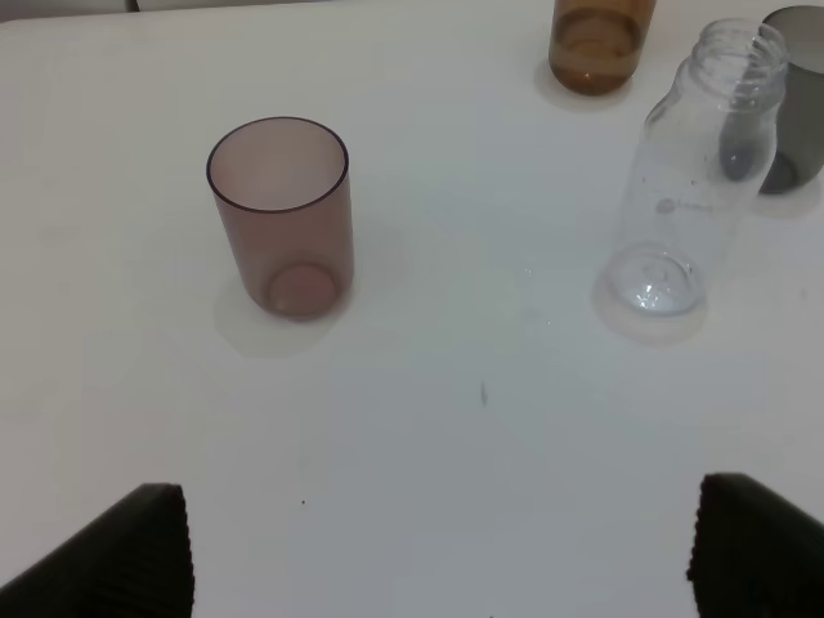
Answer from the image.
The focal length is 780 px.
What's the biggest dimension of the pinkish cup at (x=283, y=215), in centimeters? Return JSON.
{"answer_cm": 11.4}
Depth estimate for the bottle, please. I need it in centimeters. Return JSON.
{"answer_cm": 41.3}
Am I right that the pinkish cup at (x=283, y=215) is wider than 2.9 cm? Return JSON.
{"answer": true}
What's the 3D distance the amber cup at (x=598, y=40) to the bottle at (x=690, y=193), in centimeters? Return JSON.
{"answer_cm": 18.7}
